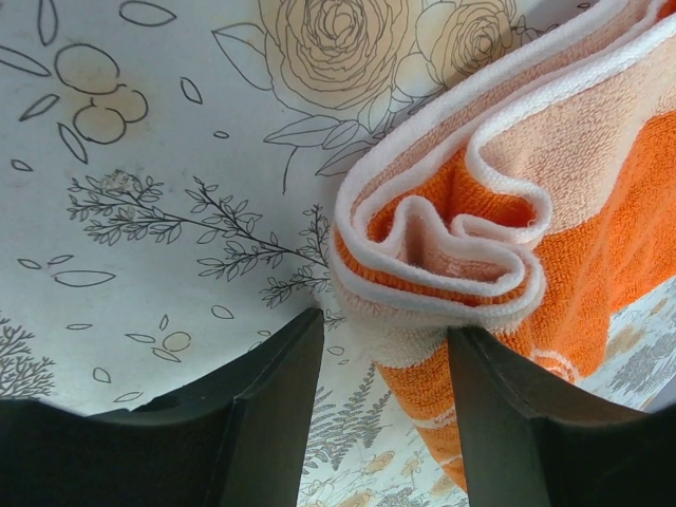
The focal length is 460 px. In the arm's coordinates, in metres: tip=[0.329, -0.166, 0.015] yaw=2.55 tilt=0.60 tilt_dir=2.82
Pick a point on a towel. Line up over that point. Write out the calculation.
Towel: at (568, 176)
Where the gripper would land: (384, 317)
Error right in the image ≈ 0.062 m
Error up in the image ≈ 0.038 m
Image right, in the arm's axes = (cos(yaw), sin(yaw)) = (cos(2.55), sin(2.55)) = (-0.830, 0.558)
Image up, in the arm's axes = (-sin(yaw), cos(yaw)) = (-0.558, -0.830)
Move = error right × image right + error up × image up = 0.062 × (-0.830, 0.558) + 0.038 × (-0.558, -0.830) = (-0.073, 0.003) m
Target = tip + move = (0.329, -0.166) + (-0.073, 0.003) = (0.256, -0.163) m
Distance to move = √((-0.073)² + 0.003²) = 0.073 m
Already lined up (within 0.02 m)? 0.073 ≥ 0.02, so no
